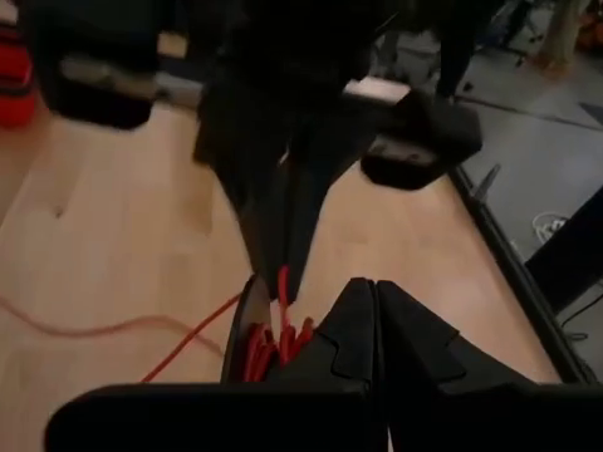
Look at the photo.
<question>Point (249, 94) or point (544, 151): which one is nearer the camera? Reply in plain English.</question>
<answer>Of point (249, 94) and point (544, 151), the one in front from the camera's view is point (249, 94).</answer>
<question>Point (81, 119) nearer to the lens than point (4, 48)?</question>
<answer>yes</answer>
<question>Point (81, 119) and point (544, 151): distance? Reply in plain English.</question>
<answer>Taking depth into account, point (81, 119) and point (544, 151) are 306.2 cm apart.</answer>
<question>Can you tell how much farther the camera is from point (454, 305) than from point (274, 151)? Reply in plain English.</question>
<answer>In this image, point (454, 305) is behind point (274, 151) by roughly 26.7 cm.</answer>
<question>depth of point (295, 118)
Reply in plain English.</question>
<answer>From the viewpoint of this photo, point (295, 118) is 16.4 cm away.</answer>
